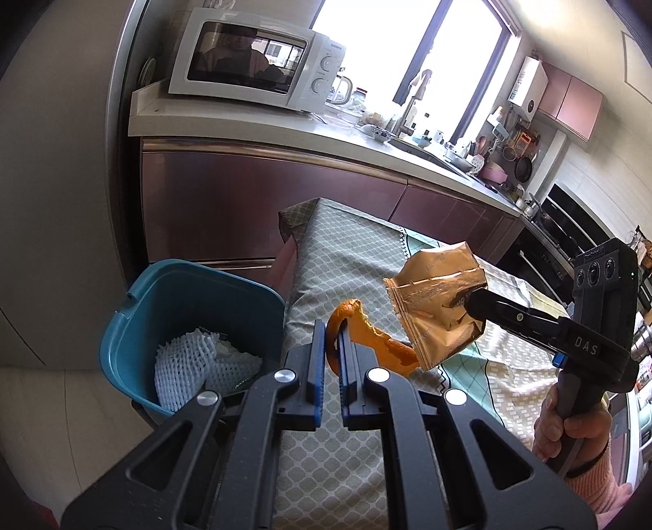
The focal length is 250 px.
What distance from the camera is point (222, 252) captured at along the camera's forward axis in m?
0.606

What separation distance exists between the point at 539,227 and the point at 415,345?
203.1 cm

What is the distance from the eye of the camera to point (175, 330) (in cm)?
30.7

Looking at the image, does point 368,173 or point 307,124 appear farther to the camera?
point 368,173

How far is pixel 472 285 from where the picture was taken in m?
0.159

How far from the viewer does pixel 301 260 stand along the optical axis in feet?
1.012

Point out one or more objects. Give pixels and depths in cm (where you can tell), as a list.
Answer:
- blue trash bin (135, 322): 21.5 cm
- kitchen counter (253, 126): 41.5 cm
- microwave (253, 61): 45.1 cm
- curled orange peel (367, 341)

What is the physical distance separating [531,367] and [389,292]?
386mm

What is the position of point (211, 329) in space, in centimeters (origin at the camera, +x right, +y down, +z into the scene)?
(-17.7, 9.9, 33.9)

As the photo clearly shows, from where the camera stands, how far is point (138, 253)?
19.33 inches

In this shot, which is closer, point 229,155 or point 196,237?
point 229,155

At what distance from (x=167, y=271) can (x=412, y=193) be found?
0.722 meters

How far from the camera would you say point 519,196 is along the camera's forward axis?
1673mm

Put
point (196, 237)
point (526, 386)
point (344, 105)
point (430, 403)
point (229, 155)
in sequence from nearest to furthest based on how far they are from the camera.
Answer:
point (430, 403)
point (526, 386)
point (229, 155)
point (196, 237)
point (344, 105)

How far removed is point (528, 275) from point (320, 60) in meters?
1.863

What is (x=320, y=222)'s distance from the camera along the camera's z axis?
369 millimetres

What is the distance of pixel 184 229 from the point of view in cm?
50.6

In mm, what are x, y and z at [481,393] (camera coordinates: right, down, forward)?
(185, 158, 232)
